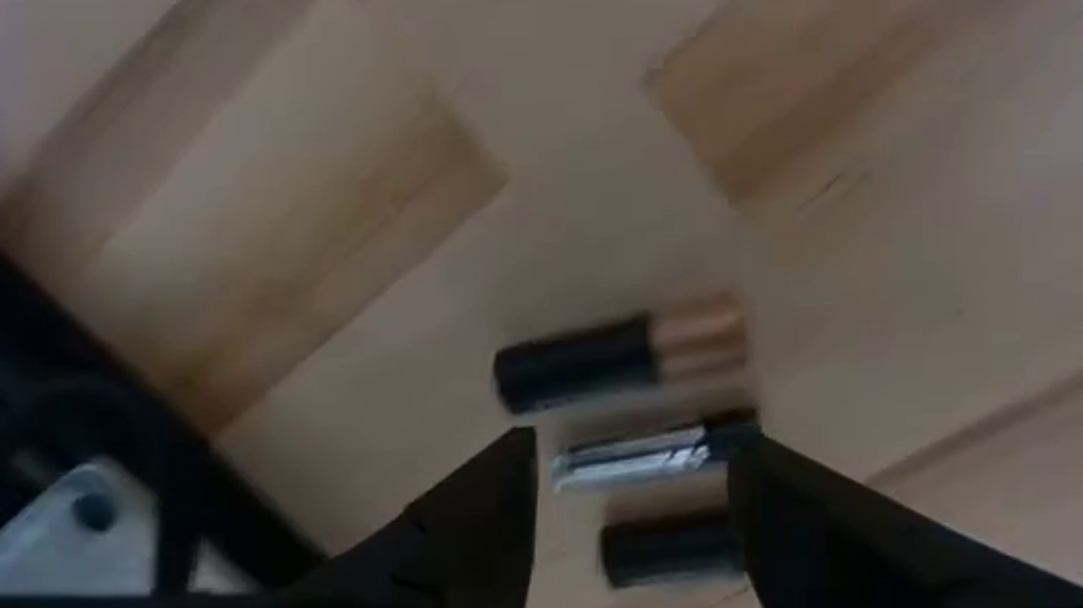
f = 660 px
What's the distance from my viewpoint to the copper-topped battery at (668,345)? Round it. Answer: 12 centimetres.
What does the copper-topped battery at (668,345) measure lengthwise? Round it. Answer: 5 centimetres.
